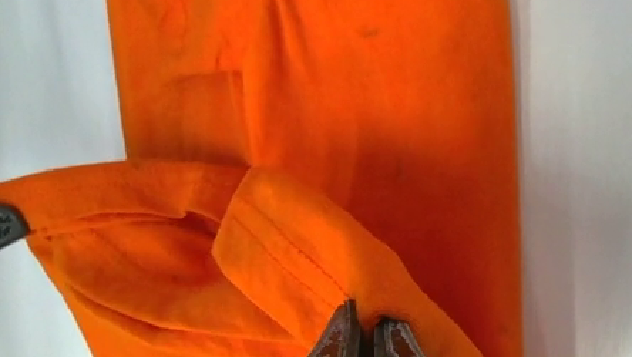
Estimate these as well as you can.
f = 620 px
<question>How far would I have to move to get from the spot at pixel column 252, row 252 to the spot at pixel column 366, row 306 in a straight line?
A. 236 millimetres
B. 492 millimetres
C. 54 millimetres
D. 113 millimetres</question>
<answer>C. 54 millimetres</answer>
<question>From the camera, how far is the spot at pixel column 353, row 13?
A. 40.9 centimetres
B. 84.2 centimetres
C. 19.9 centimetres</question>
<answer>C. 19.9 centimetres</answer>
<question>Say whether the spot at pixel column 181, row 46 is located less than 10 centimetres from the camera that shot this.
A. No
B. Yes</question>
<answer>A. No</answer>
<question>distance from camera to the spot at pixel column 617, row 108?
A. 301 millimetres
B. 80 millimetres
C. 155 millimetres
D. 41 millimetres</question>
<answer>C. 155 millimetres</answer>
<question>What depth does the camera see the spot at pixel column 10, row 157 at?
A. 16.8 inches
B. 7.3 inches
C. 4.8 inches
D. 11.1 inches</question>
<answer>A. 16.8 inches</answer>
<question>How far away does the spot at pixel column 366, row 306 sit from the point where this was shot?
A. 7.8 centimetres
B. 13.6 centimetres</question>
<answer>B. 13.6 centimetres</answer>
